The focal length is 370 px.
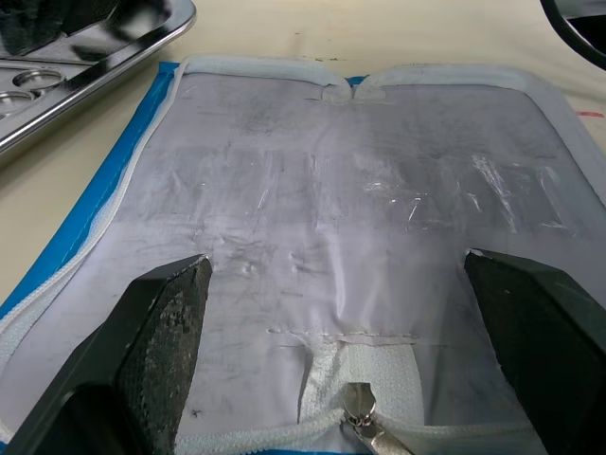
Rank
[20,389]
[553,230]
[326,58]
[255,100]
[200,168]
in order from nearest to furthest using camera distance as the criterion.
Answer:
[20,389]
[553,230]
[200,168]
[255,100]
[326,58]

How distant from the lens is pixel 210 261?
0.110 metres

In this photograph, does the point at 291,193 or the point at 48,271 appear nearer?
the point at 48,271

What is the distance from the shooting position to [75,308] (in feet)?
0.322

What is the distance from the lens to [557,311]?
0.064 m

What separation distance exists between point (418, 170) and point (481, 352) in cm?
6.6

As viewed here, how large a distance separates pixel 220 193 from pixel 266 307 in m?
0.045

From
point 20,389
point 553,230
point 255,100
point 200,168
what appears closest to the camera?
point 20,389

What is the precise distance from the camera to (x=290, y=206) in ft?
0.402

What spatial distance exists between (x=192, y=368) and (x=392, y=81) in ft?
0.508

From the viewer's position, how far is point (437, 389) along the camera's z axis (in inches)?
3.41

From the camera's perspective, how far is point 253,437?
8.0cm

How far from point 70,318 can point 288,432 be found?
2.48 inches

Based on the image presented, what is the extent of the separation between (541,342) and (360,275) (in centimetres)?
4.8

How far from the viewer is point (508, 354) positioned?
0.076 meters

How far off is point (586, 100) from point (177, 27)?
20.1 cm

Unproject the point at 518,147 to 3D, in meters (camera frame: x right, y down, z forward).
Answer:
(0.083, -0.031, 0.145)

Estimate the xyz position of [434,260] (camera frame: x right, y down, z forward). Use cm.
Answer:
(3.8, 1.0, 10.9)

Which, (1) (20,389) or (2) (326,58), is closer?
(1) (20,389)

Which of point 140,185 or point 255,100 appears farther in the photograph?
point 255,100

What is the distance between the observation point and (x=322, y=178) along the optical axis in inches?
5.13

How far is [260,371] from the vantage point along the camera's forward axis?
0.300ft

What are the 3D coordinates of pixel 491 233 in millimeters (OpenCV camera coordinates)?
(57, 2, 114)
